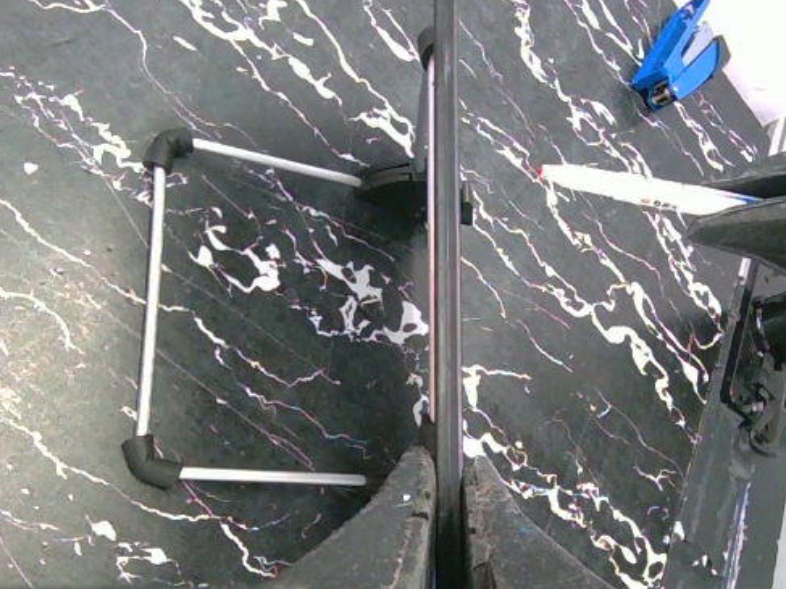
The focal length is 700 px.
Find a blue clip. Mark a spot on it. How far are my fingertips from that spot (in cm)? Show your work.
Where the fingertips would meet: at (447, 466), depth ≈ 14.9 cm
Blue clip: at (686, 57), depth ≈ 59.9 cm
Ahead = object depth - fingertip depth = 59.9 - 14.9 = 45.0 cm
Right of the fingertips ≈ 20.0 cm
Down from the fingertips ≈ -30.0 cm
Distance = √(ahead² + right² + down²) = √(45.0² + 20.0² + (-30.0)²) = 57.7 cm
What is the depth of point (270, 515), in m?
0.30
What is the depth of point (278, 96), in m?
0.36
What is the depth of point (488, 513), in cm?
10.3
